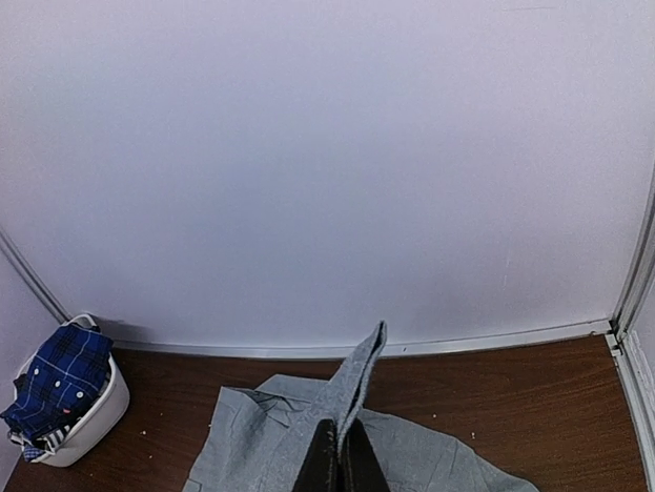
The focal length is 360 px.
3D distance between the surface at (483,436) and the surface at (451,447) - 1.7in
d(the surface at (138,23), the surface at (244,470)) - 22.8in
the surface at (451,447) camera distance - 14.7in
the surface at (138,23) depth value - 12.2in
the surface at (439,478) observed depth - 13.6in
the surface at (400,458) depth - 15.0in
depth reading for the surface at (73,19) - 12.1in
